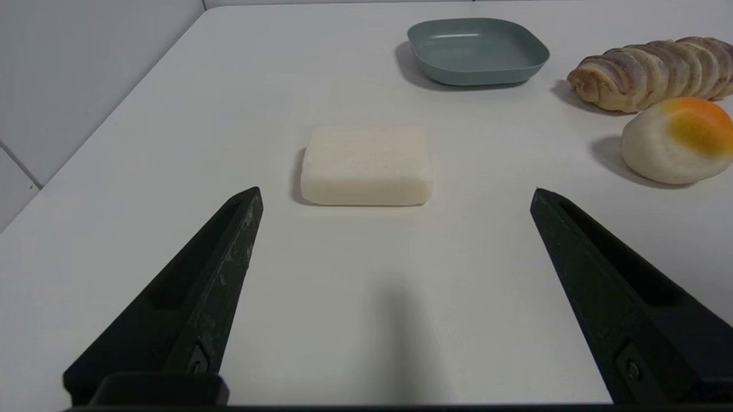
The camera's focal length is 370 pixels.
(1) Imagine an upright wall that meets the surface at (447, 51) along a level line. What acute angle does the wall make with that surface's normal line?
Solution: Around 8°.
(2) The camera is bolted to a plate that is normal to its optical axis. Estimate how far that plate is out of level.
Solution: Around 45°.
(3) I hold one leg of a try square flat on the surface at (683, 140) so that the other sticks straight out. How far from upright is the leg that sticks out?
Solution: Around 50°.
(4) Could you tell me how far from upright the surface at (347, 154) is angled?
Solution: Around 87°.
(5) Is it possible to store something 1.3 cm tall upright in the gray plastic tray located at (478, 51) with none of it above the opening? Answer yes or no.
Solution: Yes.
